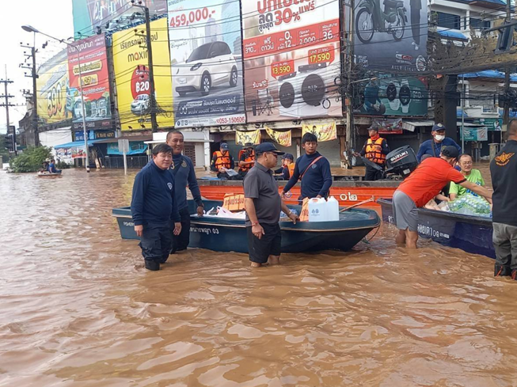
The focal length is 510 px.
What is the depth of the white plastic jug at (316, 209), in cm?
682.8
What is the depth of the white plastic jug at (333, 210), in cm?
686.3
